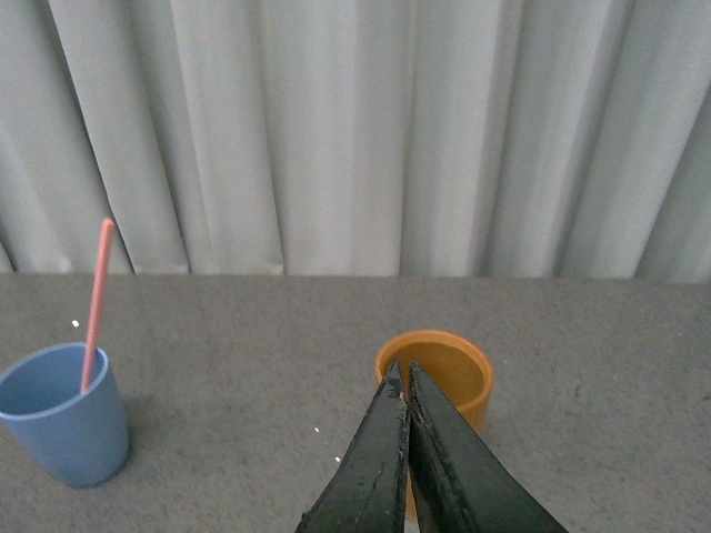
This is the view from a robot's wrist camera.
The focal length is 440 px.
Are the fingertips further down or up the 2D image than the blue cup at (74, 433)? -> Up
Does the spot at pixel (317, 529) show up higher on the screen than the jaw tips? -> No
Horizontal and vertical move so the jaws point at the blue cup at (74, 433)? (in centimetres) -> Left: 22.1 centimetres and down: 20.3 centimetres
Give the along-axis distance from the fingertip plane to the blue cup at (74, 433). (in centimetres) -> About 14.9 centimetres
